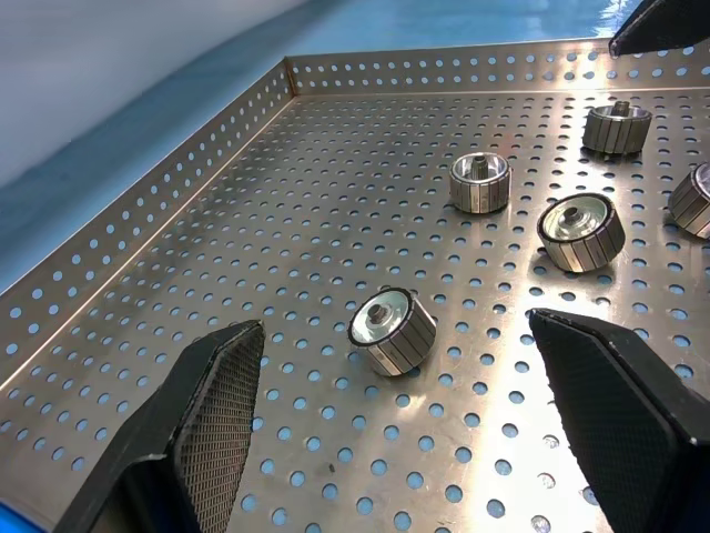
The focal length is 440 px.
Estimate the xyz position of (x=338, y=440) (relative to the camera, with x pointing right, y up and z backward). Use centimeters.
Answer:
(-0.8, -8.7, -22.4)

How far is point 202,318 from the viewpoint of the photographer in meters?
0.303

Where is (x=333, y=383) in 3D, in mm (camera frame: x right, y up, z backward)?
(-12, -64, -247)

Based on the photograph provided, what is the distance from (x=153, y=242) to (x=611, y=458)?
0.384 metres

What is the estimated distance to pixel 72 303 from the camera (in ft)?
1.091

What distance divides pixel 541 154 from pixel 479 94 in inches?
5.17

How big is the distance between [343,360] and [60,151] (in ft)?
1.729

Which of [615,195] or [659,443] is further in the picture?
[615,195]

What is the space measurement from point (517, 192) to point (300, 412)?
0.733 ft

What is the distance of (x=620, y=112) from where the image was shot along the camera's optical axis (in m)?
0.316

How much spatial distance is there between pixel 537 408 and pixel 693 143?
0.261m

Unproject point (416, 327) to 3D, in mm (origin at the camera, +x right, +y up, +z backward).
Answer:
(32, -29, -225)

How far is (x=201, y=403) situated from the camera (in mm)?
70

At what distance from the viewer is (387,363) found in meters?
0.227

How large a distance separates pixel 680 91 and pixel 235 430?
465 mm

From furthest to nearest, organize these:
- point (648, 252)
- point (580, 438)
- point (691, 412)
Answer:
1. point (648, 252)
2. point (580, 438)
3. point (691, 412)

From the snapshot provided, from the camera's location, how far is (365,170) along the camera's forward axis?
39.3cm

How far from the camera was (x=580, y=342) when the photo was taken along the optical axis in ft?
0.273

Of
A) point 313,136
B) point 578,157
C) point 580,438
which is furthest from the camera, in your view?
point 313,136

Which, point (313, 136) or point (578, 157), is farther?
point (313, 136)

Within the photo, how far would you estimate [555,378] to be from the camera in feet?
0.309

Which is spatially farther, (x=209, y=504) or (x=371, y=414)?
(x=371, y=414)

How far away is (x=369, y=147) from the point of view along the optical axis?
1.377 feet
